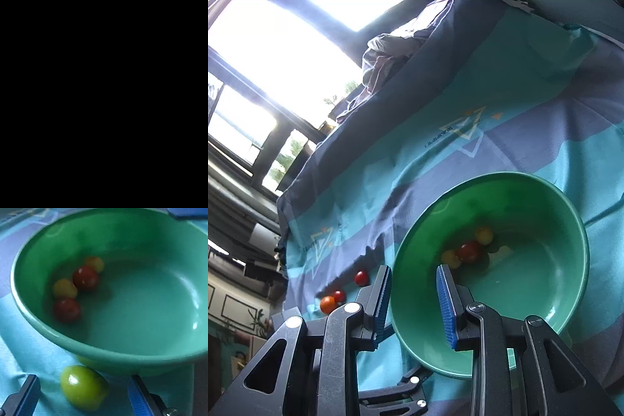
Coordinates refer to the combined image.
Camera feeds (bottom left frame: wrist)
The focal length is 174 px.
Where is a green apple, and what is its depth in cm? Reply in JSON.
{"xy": [84, 387], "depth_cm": 12.3}
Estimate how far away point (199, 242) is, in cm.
14.2
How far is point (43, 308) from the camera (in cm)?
16.7
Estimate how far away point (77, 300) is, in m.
0.190
